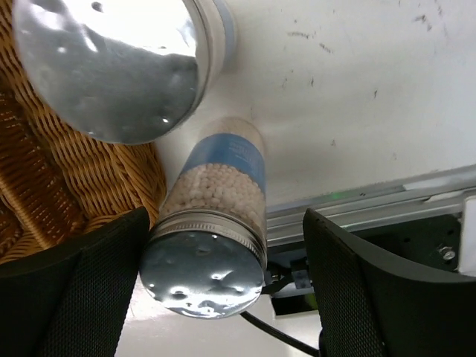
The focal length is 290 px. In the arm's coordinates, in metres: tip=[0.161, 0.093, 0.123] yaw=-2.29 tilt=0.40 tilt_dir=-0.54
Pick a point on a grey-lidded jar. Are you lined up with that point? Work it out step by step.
Grey-lidded jar: at (204, 263)
Spot straight below the gripper: (225, 215)
Error right in the picture ≈ -0.005 m
Error up in the picture ≈ -0.002 m
Picture right, in the arm's axes = (cos(yaw), sin(yaw)) = (cos(-2.29), sin(-2.29)) = (-0.659, -0.752)
Picture up, in the arm's axes = (-sin(yaw), cos(yaw)) = (0.752, -0.659)
Move = error right × picture right + error up × picture up = -0.005 × (-0.659, -0.752) + (-0.002) × (0.752, -0.659) = (0.002, 0.005) m
New position = tip + move = (0.161, 0.093) + (0.002, 0.005) = (0.163, 0.098) m
Length of the move = √(0.002² + 0.005²) = 0.005 m
Lined up (within 0.02 m)? 0.005 < 0.02, so yes
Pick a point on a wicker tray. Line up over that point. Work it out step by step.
Wicker tray: at (68, 182)
Spot straight below the gripper: (225, 215)
Error right in the picture ≈ -0.162 m
Error up in the picture ≈ -0.045 m (measured parallel to the ground, though from here the point appears above the landing spot)
Picture right, in the arm's axes = (cos(yaw), sin(yaw)) = (cos(-2.29), sin(-2.29)) = (-0.659, -0.752)
Picture up, in the arm's axes = (-sin(yaw), cos(yaw)) = (0.752, -0.659)
Move = error right × picture right + error up × picture up = -0.162 × (-0.659, -0.752) + (-0.045) × (0.752, -0.659) = (0.073, 0.151) m
New position = tip + move = (0.161, 0.093) + (0.073, 0.151) = (0.234, 0.244) m
Length of the move = √(0.073² + 0.151²) = 0.168 m
Lined up before the move (within 0.02 m)? 0.168 ≥ 0.02, so no
